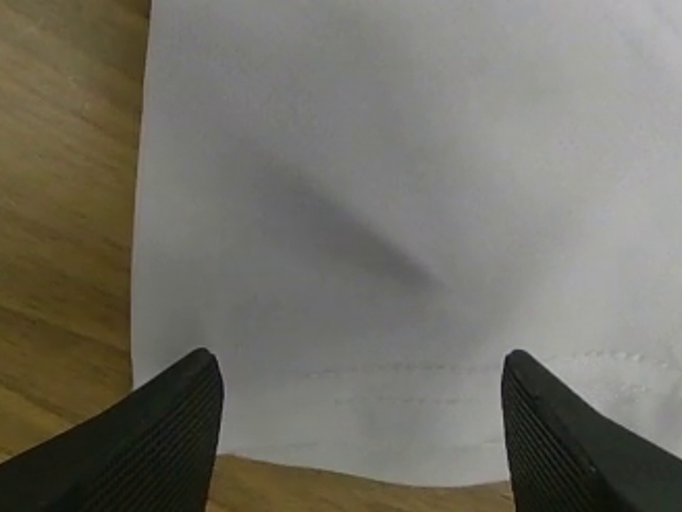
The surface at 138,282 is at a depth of 6 inches.
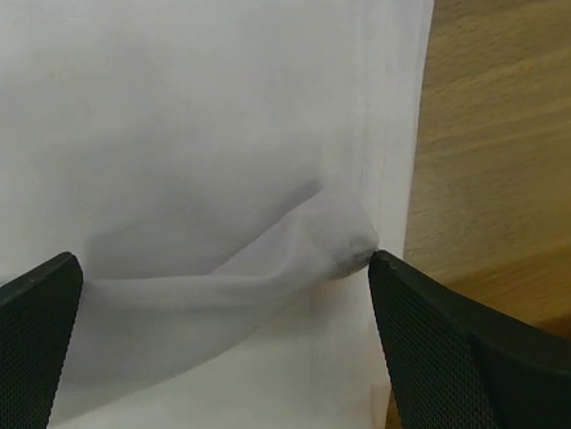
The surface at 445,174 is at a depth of 7 inches.
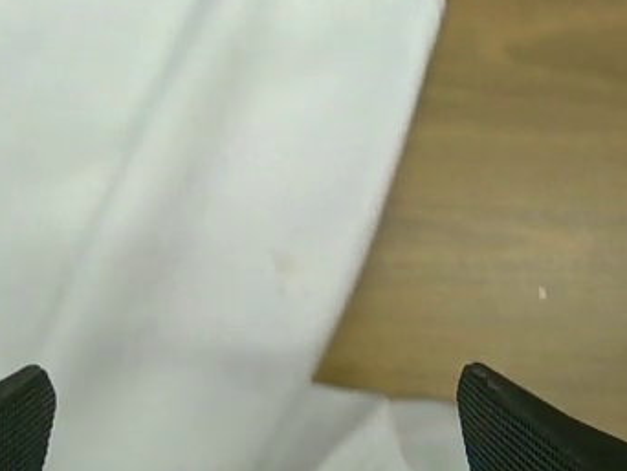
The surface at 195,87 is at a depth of 11 inches.
